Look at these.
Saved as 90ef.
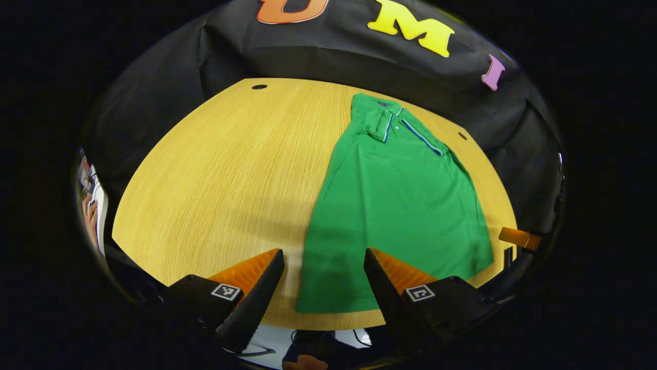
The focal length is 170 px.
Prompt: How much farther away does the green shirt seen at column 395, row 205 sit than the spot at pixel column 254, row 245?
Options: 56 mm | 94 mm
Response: 56 mm

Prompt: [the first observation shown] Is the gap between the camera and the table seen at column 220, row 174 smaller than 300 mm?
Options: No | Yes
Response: Yes

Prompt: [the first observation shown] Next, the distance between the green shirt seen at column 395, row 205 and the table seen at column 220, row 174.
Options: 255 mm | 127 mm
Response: 255 mm

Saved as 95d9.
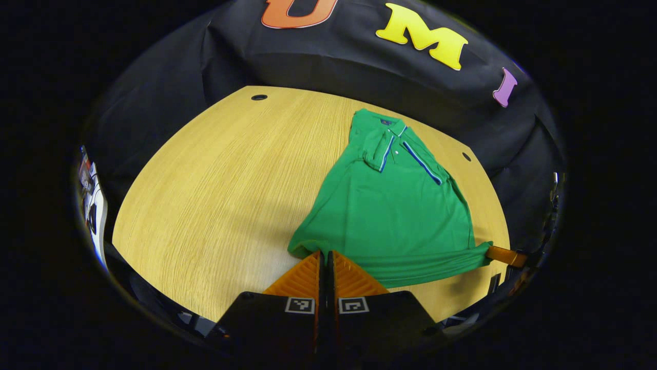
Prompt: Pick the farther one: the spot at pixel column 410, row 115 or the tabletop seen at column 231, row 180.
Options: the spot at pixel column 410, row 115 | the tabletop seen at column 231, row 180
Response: the spot at pixel column 410, row 115

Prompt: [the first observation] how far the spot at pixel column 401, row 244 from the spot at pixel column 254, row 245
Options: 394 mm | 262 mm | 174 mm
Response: 174 mm

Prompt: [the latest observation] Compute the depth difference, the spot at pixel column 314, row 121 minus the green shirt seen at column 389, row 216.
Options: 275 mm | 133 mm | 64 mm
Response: 133 mm

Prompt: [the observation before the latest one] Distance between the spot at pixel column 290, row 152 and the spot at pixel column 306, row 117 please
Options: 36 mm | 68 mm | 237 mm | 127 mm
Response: 127 mm

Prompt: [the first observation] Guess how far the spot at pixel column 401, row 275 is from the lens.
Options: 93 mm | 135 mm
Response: 93 mm

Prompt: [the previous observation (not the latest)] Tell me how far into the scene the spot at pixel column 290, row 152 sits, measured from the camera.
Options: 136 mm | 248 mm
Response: 248 mm

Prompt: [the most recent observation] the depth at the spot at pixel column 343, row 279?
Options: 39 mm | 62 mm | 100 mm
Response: 100 mm

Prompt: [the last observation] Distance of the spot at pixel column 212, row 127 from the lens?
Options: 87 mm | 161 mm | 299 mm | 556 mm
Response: 299 mm

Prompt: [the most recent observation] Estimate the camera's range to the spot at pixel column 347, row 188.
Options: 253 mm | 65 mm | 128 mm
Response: 253 mm

